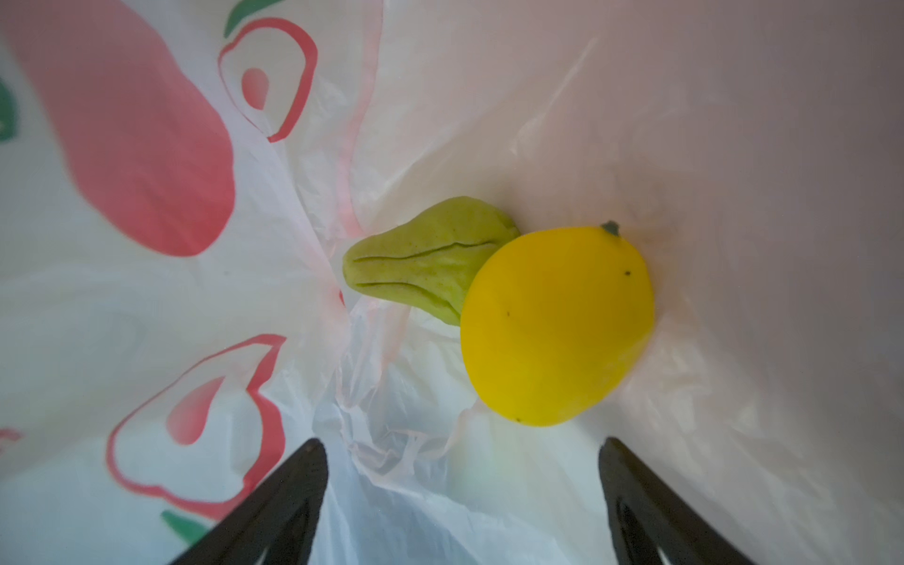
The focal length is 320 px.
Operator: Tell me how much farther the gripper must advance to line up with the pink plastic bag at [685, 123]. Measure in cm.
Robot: approx. 5.0 cm
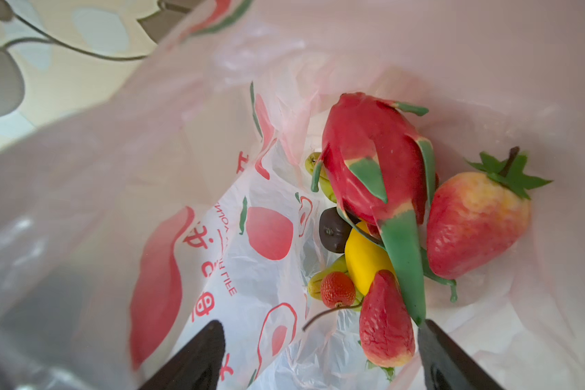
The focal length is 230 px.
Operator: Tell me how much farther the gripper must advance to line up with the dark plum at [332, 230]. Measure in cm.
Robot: approx. 18.6 cm
